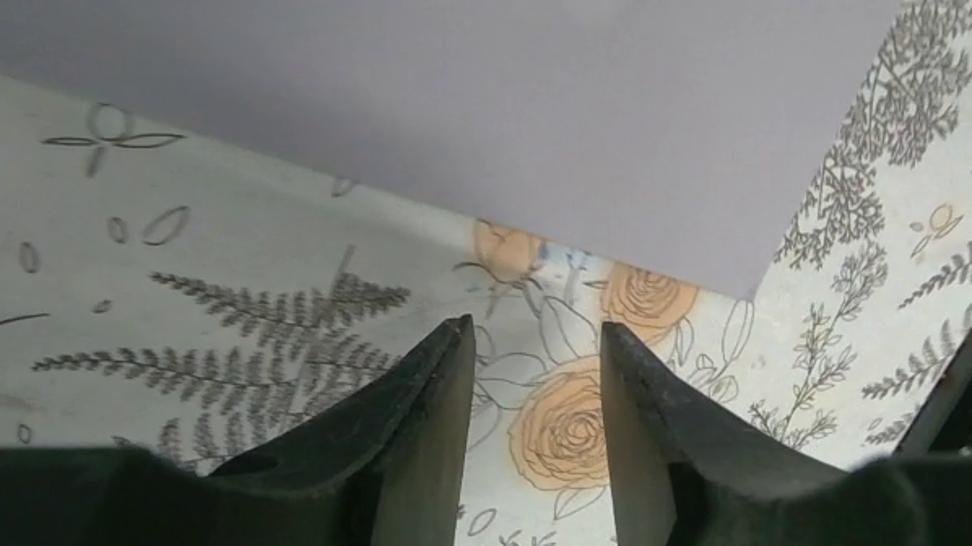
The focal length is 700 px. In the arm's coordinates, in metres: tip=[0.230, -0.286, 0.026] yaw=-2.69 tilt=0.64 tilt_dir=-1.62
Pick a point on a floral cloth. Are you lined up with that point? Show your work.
Floral cloth: pixel (130, 286)
Where the gripper would land if it went straight down: (513, 312)
Error right in the image ~ -0.077 m
Error up in the image ~ 0.016 m
Image right, in the arm's axes = (cos(yaw), sin(yaw)) = (cos(-2.69), sin(-2.69)) = (-0.900, -0.436)
Image up, in the arm's axes = (-sin(yaw), cos(yaw)) = (0.436, -0.900)
Move = error right * image right + error up * image up = -0.077 * (-0.900, -0.436) + 0.016 * (0.436, -0.900) = (0.076, 0.019) m
Goal = tip + move = (0.230, -0.286) + (0.076, 0.019) = (0.306, -0.267) m
Length of the move = sqrt(0.076**2 + 0.019**2) = 0.078 m
Lined up (within 0.02 m)? 0.078 >= 0.02, so no
